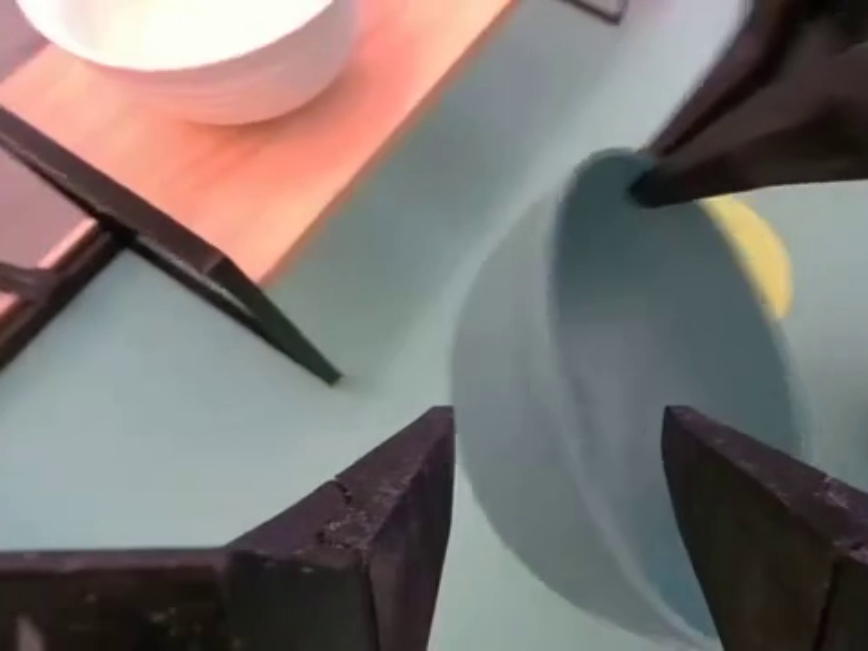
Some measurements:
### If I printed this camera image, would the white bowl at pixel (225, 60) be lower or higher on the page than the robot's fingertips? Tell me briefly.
The white bowl at pixel (225, 60) is higher in the camera image.

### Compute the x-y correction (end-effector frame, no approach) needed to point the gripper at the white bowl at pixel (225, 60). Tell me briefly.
Roughly 11.9 cm to the left and 7.7 cm up.

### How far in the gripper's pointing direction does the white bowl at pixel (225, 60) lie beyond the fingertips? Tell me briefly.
14.9 cm forward.

